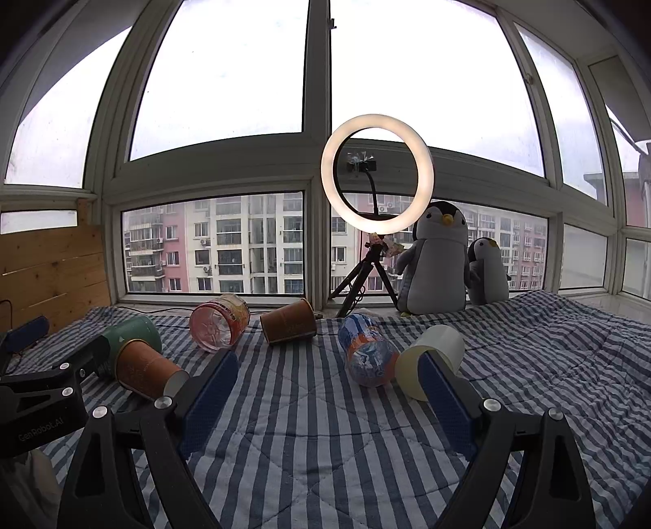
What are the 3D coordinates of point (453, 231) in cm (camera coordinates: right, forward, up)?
(30.5, 54.1, 12.2)

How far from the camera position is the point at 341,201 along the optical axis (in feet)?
1.78

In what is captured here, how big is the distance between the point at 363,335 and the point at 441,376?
0.23 m

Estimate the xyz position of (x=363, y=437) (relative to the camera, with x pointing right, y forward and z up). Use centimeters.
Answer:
(3.6, 21.1, -15.1)

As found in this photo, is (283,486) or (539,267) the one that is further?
(539,267)

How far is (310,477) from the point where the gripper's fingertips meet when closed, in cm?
13.0

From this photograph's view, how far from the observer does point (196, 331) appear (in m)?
0.37

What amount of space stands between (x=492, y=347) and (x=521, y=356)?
61 millimetres

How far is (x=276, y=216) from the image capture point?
0.65 metres

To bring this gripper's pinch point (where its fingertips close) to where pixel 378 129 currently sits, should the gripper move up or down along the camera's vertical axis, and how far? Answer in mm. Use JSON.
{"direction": "up", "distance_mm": 333}

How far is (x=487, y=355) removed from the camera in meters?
0.34

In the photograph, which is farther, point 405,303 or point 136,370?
point 405,303

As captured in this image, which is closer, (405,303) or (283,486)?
(283,486)

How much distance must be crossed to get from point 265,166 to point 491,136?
74.0cm

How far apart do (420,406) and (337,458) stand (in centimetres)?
12.0

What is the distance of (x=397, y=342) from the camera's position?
0.42 meters

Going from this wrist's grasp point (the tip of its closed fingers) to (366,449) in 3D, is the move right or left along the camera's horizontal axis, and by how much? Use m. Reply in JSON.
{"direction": "right", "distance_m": 0.036}

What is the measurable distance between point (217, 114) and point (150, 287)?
1.903 feet

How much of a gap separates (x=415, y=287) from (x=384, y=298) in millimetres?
112

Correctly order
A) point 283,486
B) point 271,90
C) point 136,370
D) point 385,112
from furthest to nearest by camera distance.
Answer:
1. point 385,112
2. point 271,90
3. point 136,370
4. point 283,486

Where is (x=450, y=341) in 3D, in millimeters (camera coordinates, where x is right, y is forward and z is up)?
(150, 273, -71)

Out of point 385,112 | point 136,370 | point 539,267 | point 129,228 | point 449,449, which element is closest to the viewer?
point 449,449

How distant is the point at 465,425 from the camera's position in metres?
0.06

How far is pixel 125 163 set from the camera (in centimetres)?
53.1

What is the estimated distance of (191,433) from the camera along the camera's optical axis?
2.44 inches

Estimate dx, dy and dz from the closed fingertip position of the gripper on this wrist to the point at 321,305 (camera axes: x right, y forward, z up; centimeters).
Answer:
(-1.5, 51.9, -2.2)

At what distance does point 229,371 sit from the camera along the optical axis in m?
0.10
